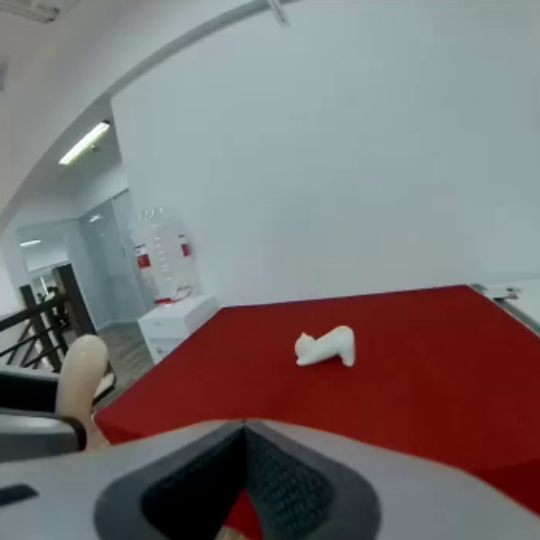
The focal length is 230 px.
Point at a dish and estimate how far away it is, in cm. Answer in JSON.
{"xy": [328, 349], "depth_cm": 57.3}
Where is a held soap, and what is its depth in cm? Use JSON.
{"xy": [83, 374], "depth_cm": 13.0}
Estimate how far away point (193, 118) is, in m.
0.916
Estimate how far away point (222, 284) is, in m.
1.165
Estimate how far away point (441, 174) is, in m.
0.660
